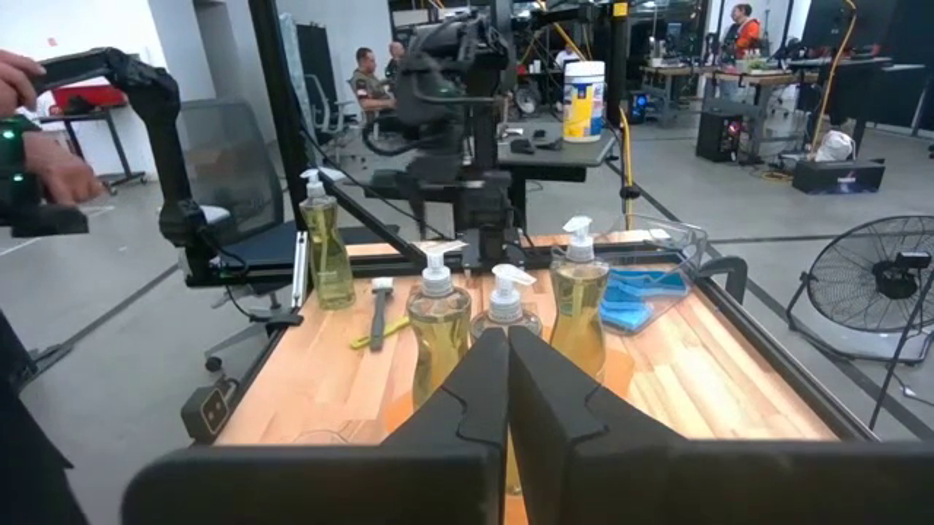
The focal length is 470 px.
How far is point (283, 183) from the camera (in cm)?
226.8
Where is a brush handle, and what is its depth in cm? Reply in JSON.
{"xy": [377, 328], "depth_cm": 77.1}
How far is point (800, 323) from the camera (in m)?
2.183
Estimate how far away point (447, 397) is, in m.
0.070
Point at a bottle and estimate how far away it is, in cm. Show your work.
Pixel: (329, 263)
Endpoints: (309, 169), (338, 308)
Apparent span = sqrt((338 - 309)^2 + (308 - 169)^2) = 142 px
True span: about 25.0 cm
Depth = focal length * true span / apparent span = 470 * 25.0 / 142 = 82.7 cm
